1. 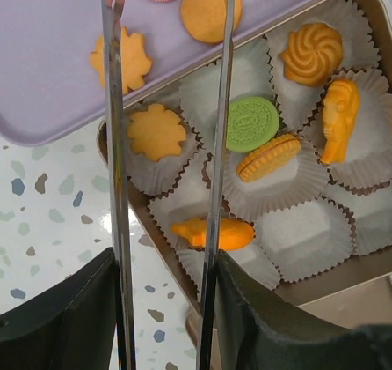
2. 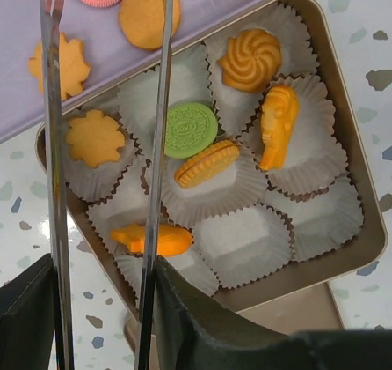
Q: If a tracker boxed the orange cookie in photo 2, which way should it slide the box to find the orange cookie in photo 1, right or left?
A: right
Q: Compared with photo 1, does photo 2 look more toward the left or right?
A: right
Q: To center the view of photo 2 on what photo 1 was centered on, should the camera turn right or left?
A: left
